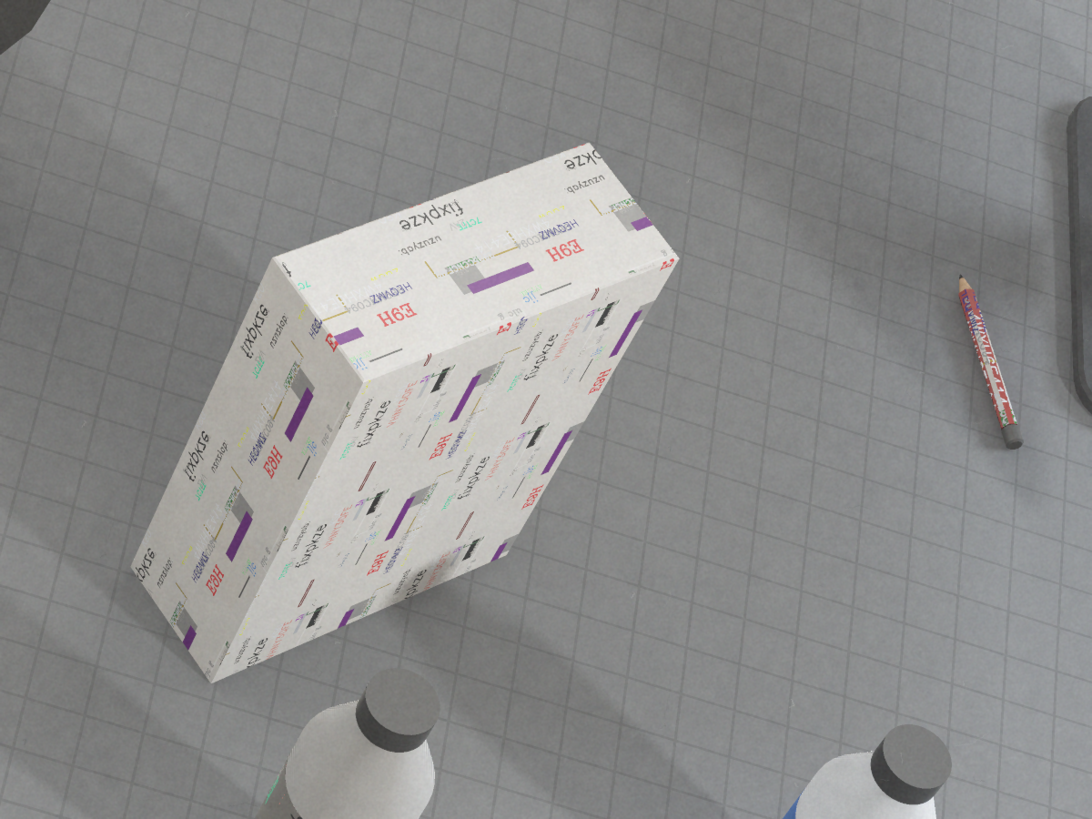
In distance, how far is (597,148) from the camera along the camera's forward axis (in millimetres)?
1973

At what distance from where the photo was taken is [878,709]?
5.987 feet

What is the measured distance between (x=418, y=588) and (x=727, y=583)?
0.155m

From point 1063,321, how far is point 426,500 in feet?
1.484

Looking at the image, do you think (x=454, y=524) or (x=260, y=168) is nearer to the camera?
(x=454, y=524)

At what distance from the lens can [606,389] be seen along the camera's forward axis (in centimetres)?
188.3

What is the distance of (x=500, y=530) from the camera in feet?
5.816

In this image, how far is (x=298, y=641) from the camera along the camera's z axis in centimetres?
173.2

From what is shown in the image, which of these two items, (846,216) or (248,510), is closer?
(248,510)

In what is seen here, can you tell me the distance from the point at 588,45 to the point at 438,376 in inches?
18.23

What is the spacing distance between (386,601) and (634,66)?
37.9 centimetres

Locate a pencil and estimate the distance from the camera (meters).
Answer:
(989, 366), 1.964 meters

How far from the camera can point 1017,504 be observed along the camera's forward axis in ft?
6.324

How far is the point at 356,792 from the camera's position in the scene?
1.555 meters

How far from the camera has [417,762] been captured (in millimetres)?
1559

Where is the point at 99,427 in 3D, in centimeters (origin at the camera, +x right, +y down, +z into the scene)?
(-19.6, 0.8, 177.1)

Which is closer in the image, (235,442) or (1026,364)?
(235,442)

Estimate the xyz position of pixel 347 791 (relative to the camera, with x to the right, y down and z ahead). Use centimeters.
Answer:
(-7.7, 14.7, 155.6)
